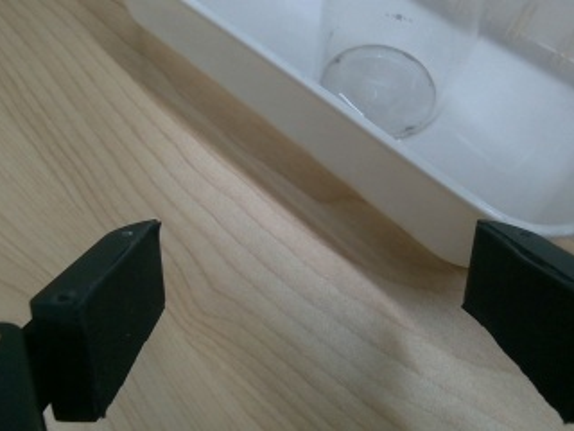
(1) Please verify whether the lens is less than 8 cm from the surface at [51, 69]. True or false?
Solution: false
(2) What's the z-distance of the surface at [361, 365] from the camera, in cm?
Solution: Estimated at 13.1 cm.
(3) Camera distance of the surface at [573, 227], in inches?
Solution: 3.7 in or so.
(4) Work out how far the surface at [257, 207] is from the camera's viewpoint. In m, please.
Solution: Around 0.157 m.
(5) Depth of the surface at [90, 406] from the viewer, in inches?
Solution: Approximately 2.6 in.
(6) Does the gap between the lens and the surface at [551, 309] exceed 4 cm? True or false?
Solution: true
